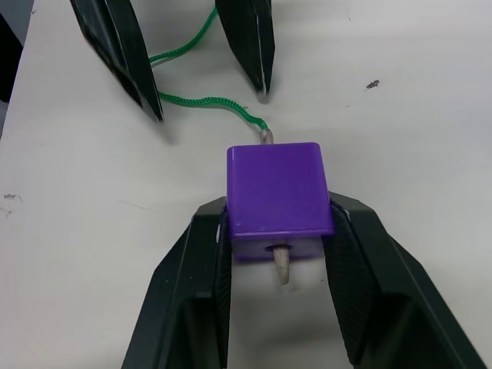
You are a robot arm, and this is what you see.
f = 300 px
**depth of the purple block**
3.3 inches

**What does the purple block measure across?**
1.1 inches

